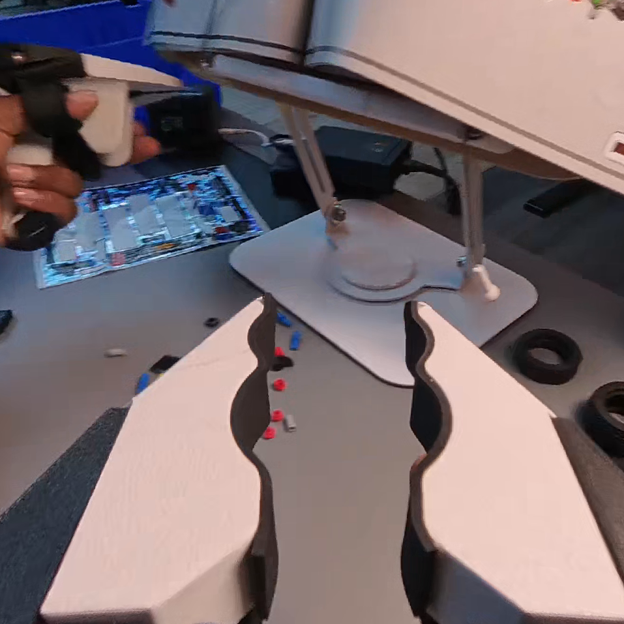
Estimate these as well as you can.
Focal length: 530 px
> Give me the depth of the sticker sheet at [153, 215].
537 mm
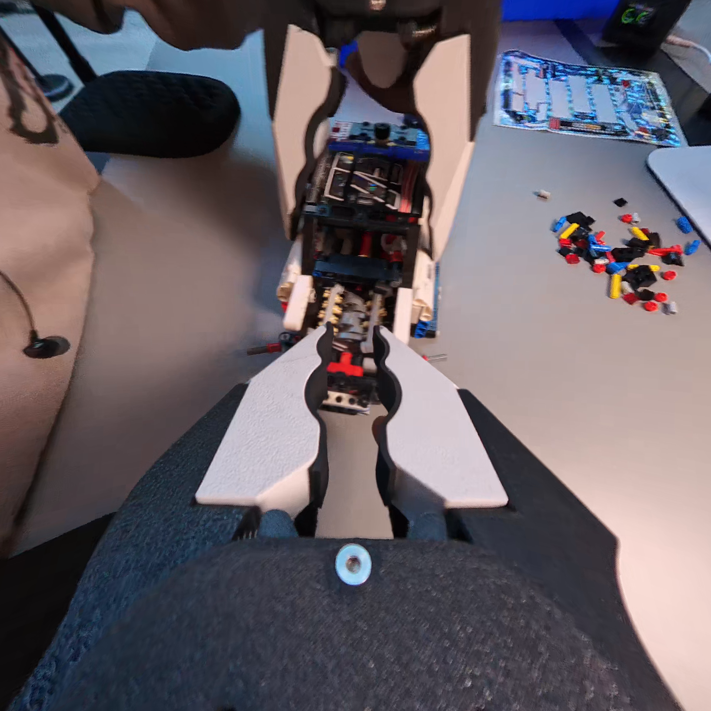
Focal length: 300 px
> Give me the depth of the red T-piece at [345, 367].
176 mm
